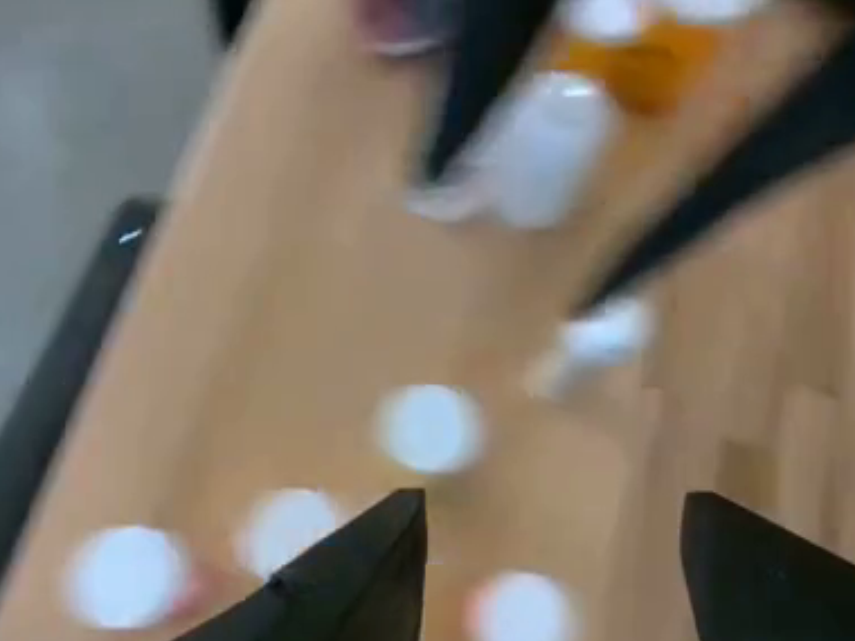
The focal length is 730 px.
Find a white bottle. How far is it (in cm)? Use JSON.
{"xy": [550, 147], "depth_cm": 25.6}
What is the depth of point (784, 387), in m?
0.48
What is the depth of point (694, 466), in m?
0.45
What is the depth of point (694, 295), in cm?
48.4
